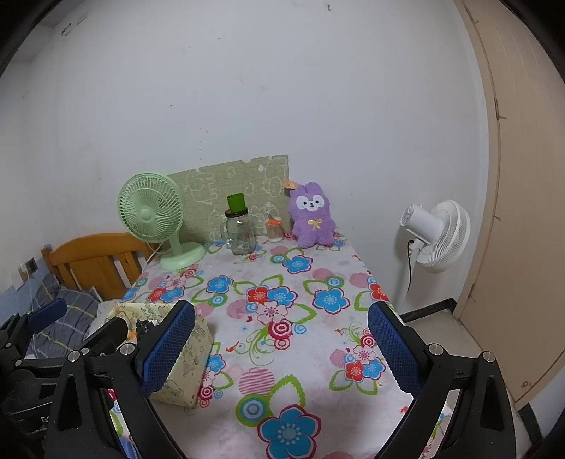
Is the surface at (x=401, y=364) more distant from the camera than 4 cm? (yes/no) Yes
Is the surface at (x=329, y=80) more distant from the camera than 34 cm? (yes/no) Yes
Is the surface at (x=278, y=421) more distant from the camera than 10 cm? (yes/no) Yes
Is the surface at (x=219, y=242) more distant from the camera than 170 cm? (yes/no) No
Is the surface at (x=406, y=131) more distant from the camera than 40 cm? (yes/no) Yes
